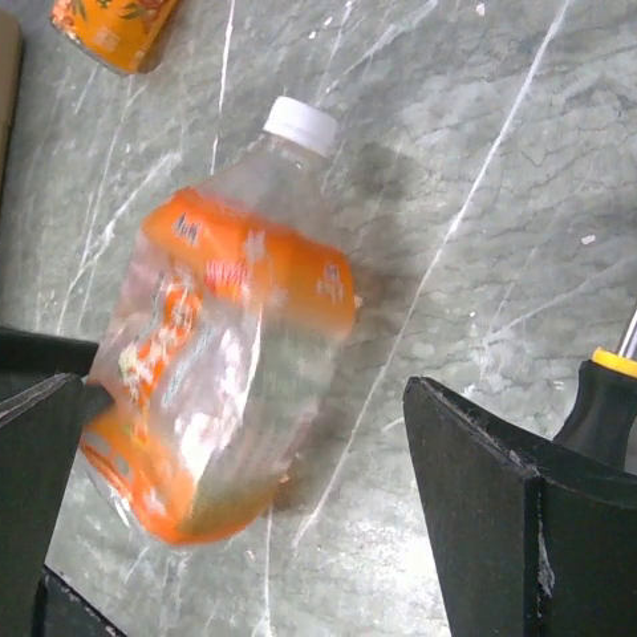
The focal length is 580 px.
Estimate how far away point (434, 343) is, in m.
0.235
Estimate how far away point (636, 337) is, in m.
0.178
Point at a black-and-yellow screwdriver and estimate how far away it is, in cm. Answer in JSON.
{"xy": [617, 388], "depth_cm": 17.0}
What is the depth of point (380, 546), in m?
0.243
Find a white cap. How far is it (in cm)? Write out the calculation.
Pixel: (296, 122)
Edge pixels: (271, 111), (336, 139)
Span in pixels = √((336 − 271)² + (139 − 111)²) = 71 px
Physical span ≈ 3.0 cm
Depth = focal length × physical span ÷ span in pixels = 580 × 3.0 ÷ 71 = 24.5 cm
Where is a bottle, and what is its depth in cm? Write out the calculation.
Pixel: (230, 325)
Edge pixels: (150, 533), (310, 106)
Span in pixels = √((310 − 150)² + (533 − 106)²) = 456 px
Physical span ≈ 19.1 cm
Depth = focal length × physical span ÷ span in pixels = 580 × 19.1 ÷ 456 = 24.3 cm
